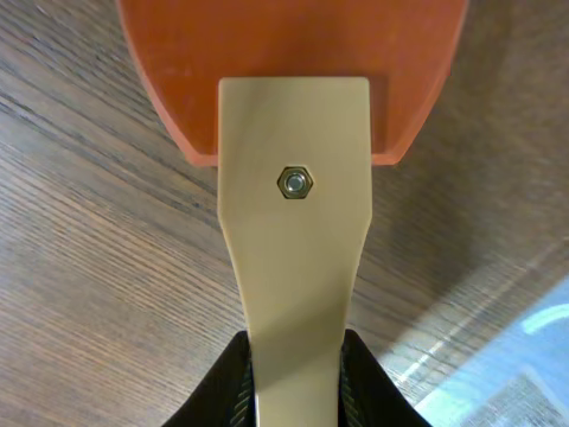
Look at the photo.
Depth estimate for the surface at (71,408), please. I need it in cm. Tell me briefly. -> The camera is separated from the surface at (71,408) by 16.2 centimeters.
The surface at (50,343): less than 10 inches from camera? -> yes
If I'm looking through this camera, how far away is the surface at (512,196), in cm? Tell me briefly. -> The camera sees the surface at (512,196) at a depth of 13.3 centimeters.
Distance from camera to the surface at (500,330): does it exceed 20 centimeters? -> no
